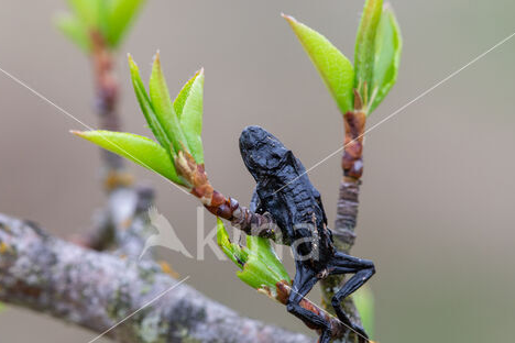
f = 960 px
The range from the camera to the green leaf near (135, 151) is 8 inches.
The physical length of the green leaf near (135, 151) comes to roughly 1 inch.
